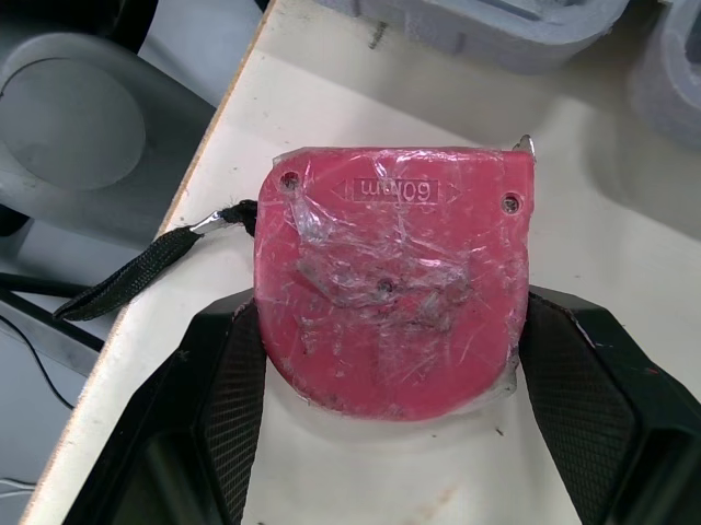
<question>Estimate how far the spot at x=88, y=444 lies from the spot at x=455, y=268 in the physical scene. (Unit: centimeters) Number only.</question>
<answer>9.8</answer>
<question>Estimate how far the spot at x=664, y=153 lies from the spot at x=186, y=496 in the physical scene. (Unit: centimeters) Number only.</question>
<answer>12.0</answer>
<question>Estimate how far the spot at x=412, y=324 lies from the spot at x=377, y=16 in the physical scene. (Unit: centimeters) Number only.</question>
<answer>7.4</answer>
